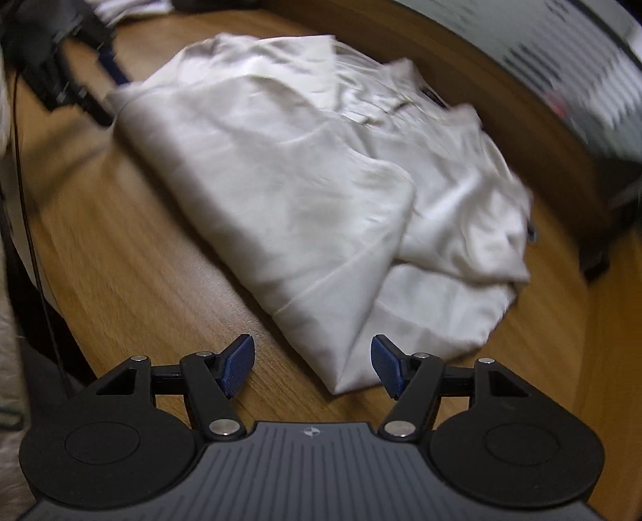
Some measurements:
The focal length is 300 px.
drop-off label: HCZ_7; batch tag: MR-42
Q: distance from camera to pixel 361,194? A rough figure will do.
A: Somewhere near 25 cm.
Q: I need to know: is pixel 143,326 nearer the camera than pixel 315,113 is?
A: Yes.
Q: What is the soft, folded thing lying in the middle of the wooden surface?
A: A piece of clothing
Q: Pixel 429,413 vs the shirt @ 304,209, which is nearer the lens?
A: Pixel 429,413 is closest.
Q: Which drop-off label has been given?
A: The drop-off label is HCZ_7.
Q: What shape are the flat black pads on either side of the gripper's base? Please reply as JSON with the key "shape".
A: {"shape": "round"}
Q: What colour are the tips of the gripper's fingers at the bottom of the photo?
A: The fingertips are dark blue.
